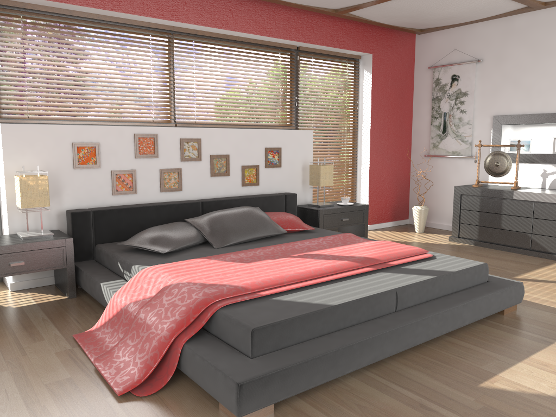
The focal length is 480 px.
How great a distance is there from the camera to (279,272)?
2.66 metres

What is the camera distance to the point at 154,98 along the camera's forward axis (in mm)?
4349

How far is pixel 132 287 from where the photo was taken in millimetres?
2735

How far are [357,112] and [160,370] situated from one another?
440cm

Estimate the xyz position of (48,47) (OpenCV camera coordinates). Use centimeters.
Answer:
(-180, -126, 378)

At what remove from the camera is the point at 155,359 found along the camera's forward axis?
2.13 m

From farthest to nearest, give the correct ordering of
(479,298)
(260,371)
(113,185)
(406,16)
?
(406,16), (113,185), (479,298), (260,371)

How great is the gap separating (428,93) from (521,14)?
4.31 ft

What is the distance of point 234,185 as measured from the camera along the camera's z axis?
4.57 metres

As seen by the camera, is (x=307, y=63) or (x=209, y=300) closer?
(x=209, y=300)

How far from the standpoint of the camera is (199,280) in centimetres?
250

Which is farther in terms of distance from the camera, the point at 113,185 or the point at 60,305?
the point at 113,185

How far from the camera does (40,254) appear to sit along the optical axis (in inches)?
126

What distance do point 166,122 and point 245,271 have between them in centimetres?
220

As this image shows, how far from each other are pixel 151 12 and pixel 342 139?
265 cm

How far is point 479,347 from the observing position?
2.54 meters

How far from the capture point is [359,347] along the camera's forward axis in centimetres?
217

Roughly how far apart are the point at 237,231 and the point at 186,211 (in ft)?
2.15

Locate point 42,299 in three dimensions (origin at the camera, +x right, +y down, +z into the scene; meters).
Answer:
(-1.62, 0.63, 3.30)

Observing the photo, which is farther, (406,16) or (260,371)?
(406,16)

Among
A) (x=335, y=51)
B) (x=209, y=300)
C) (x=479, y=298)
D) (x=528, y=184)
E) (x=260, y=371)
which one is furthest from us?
(x=335, y=51)

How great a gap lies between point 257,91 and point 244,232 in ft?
6.35

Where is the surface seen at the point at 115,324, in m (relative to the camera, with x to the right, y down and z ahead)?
(-0.88, 0.63, 2.59)
